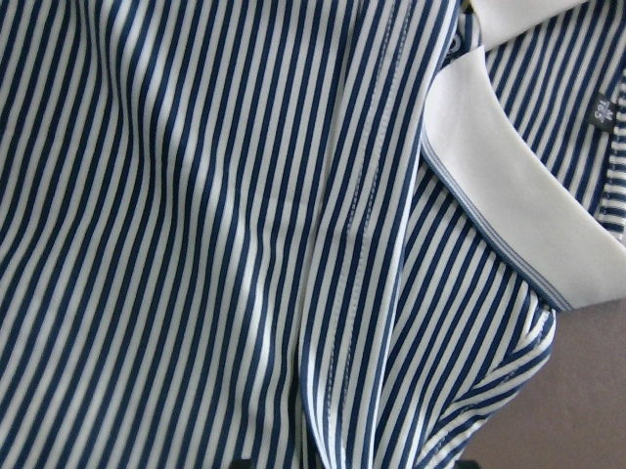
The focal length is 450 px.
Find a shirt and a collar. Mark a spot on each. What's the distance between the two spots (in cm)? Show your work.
Shirt: pixel (291, 248), depth ≈ 18.2 cm
Collar: pixel (529, 217), depth ≈ 19.1 cm
Gap across the image ≈ 10.1 cm
Depth gap = 19.1 - 18.2 = 0.9 cm
Total distance = √(gap across the image² + depth gap²) = √(10.1² + 0.9²) = 10.1 cm
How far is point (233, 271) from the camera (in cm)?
17.4
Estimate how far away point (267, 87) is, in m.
0.185
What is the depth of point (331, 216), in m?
0.181
